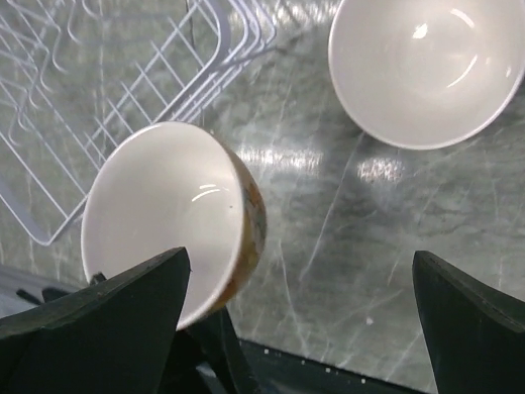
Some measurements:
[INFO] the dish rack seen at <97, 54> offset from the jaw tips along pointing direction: 30.8 centimeters
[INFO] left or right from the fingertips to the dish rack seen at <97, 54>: Left
